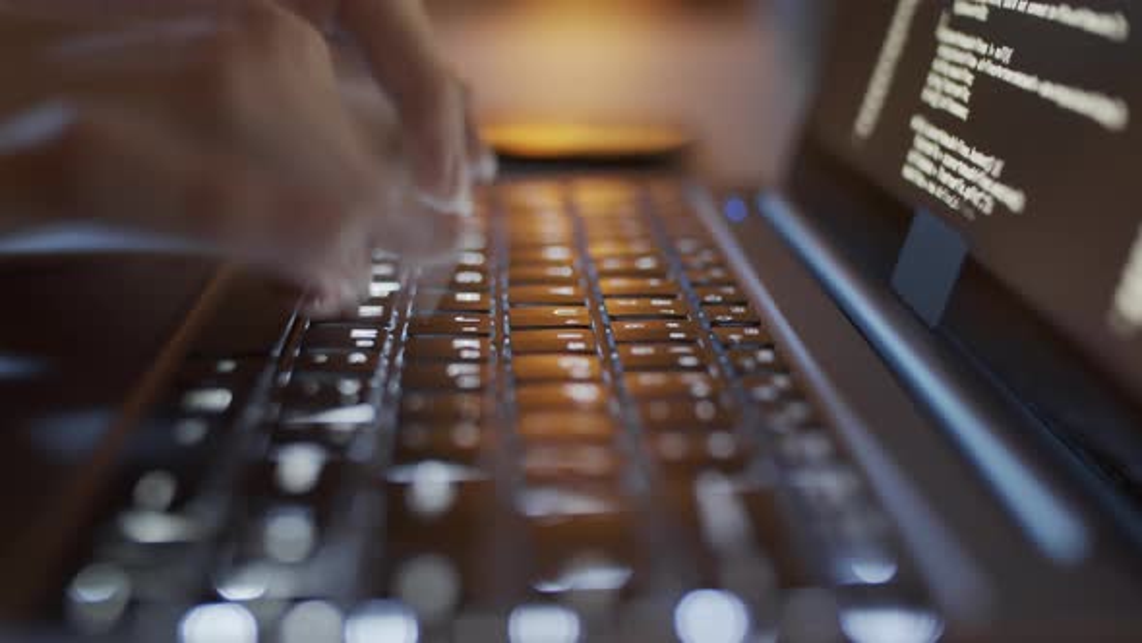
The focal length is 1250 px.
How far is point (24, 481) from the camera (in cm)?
25.5
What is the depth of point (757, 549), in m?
0.24
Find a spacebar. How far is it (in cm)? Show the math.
Position in the image: (246, 318)
Edges: (194, 355), (289, 289)
Span in pixels = sqrt((289 - 194)^2 + (355 - 289)^2) = 116 px
Actual span: about 3.0 cm
Depth = focal length * actual span / span in pixels = 1250 * 3.0 / 116 = 32.3 cm
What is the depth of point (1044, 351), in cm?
28.2
